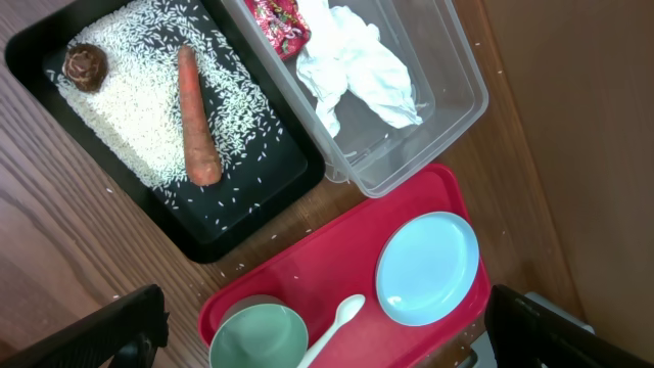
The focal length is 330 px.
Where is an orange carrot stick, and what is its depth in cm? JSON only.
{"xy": [202, 169], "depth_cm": 34.2}
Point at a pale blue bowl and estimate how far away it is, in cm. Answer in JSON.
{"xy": [427, 265], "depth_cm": 52.0}
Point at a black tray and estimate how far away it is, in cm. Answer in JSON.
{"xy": [289, 172], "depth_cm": 41.4}
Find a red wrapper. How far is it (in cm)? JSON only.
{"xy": [289, 29], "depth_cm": 35.2}
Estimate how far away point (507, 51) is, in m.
0.479
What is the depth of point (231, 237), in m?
0.402
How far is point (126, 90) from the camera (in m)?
0.335
